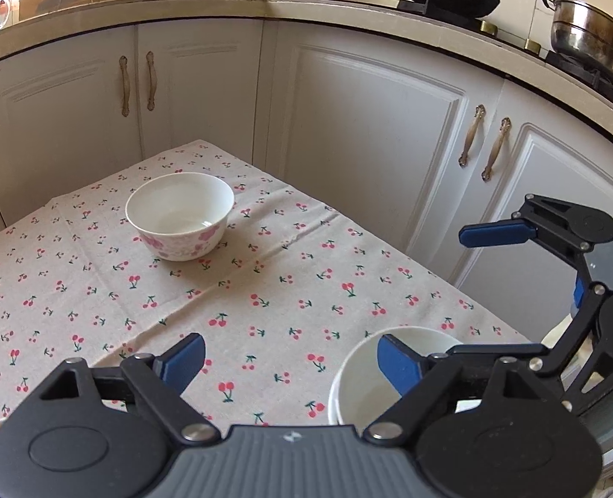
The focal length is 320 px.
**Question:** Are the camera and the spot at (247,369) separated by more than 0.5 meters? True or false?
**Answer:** False.

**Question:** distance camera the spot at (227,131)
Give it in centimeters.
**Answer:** Around 86.5 centimeters.

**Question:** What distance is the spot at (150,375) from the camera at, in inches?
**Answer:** Around 3.3 inches.

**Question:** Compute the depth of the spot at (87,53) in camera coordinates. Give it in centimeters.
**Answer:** Around 43.1 centimeters.

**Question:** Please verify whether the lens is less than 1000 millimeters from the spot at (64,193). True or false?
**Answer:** True.

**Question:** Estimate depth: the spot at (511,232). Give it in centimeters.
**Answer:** Around 19.1 centimeters.

